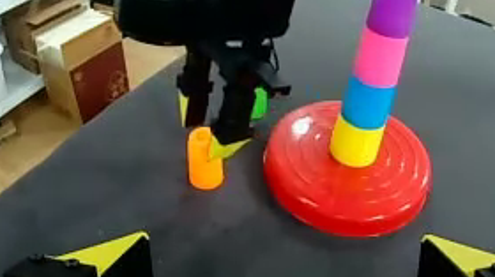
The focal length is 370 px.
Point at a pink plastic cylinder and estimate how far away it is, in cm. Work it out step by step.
Pixel: (380, 59)
Edge pixels: (357, 53), (401, 65)
Apparent span = sqrt((401 - 357)**2 + (65 - 53)**2) = 46 px
True span ~ 3.8 cm
Distance = focal length * true span / apparent span = 370 * 3.8 / 46 = 30.6 cm
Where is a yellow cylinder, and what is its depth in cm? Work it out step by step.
Pixel: (352, 143)
Edge pixels: (331, 137), (378, 148)
Apparent span = sqrt((378 - 331)**2 + (148 - 137)**2) = 48 px
True span ~ 4.5 cm
Distance = focal length * true span / apparent span = 370 * 4.5 / 48 = 34.7 cm
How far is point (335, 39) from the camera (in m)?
0.639
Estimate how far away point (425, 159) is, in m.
0.372
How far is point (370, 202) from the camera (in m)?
0.320
